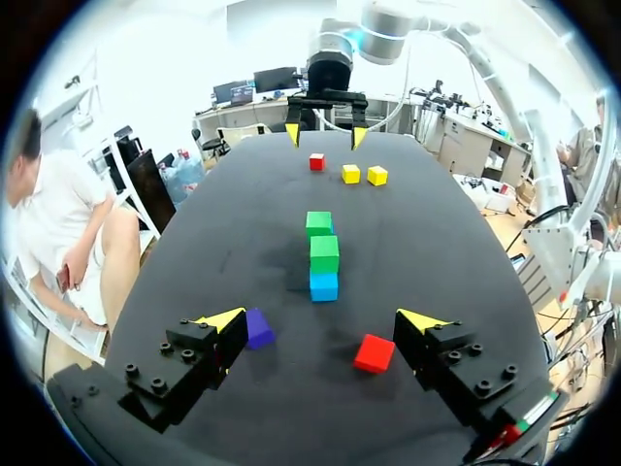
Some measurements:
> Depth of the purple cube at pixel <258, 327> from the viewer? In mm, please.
Depth: 183 millimetres.
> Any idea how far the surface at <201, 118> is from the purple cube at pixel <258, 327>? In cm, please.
Straight line: 297.5 centimetres.
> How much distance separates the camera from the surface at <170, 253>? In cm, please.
Somewhere near 28.9 centimetres.
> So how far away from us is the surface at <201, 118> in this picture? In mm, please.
Its depth is about 2077 millimetres.
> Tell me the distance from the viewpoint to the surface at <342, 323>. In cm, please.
Around 21.4 centimetres.
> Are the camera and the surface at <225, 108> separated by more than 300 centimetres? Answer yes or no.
no
